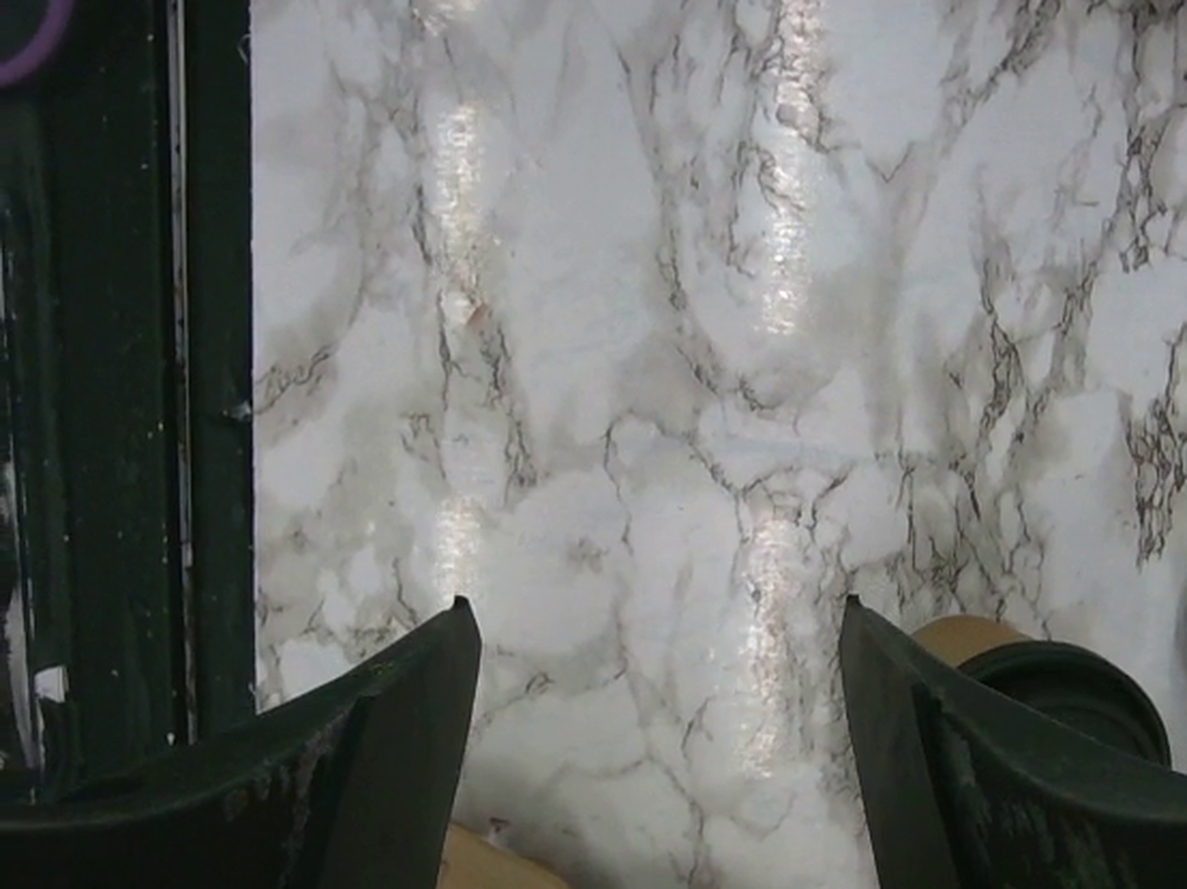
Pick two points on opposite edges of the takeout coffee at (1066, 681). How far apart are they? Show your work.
Actual span: about 9.3 cm
Endpoints: (937, 619), (1164, 729)
Span in pixels = sqrt((1164 - 937)^2 + (729 - 619)^2) = 252 px
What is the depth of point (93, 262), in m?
0.334
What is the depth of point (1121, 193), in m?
0.330
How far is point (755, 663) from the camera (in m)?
0.363
